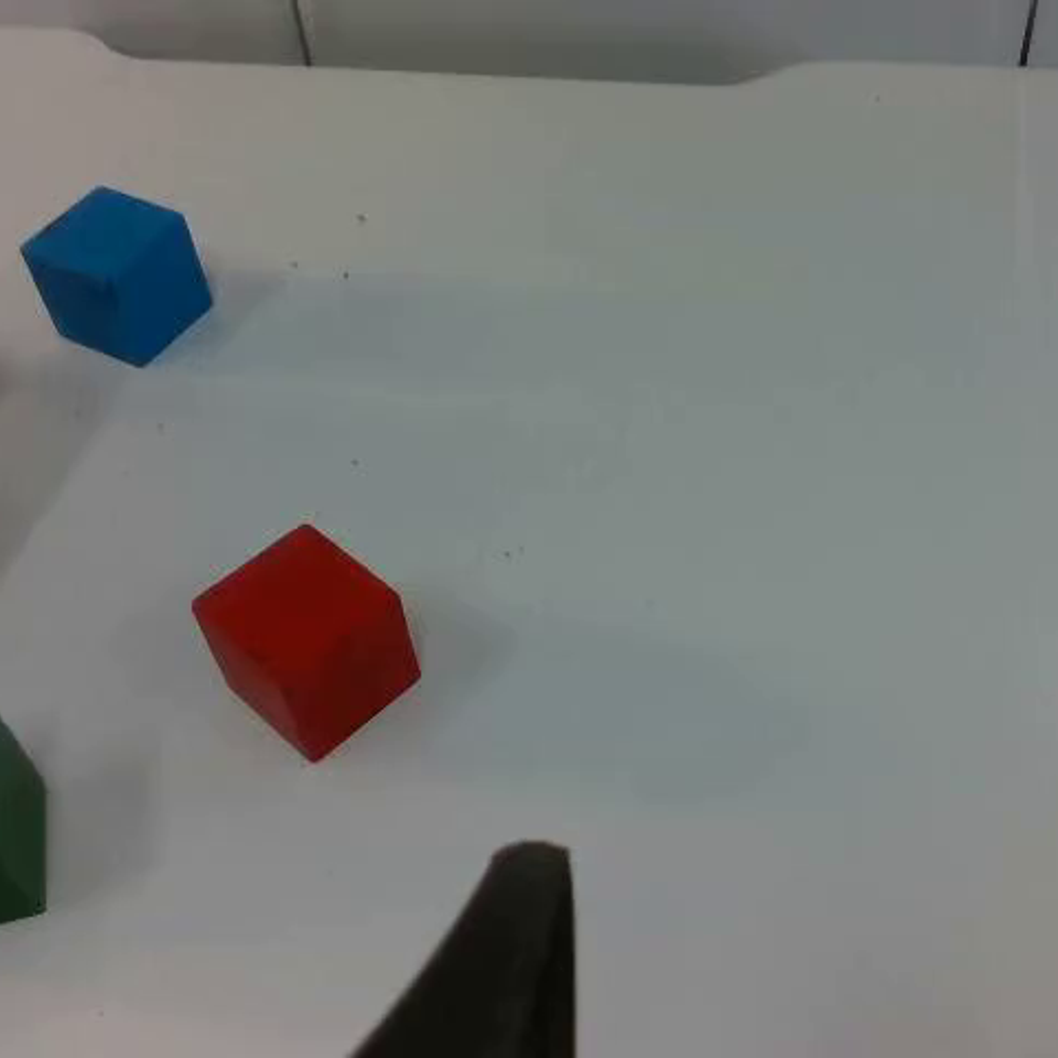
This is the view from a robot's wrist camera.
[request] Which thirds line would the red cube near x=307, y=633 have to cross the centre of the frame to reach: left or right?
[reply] right
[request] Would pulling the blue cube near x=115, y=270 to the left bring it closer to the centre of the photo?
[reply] no
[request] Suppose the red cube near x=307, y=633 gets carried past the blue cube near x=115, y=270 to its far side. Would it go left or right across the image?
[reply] left
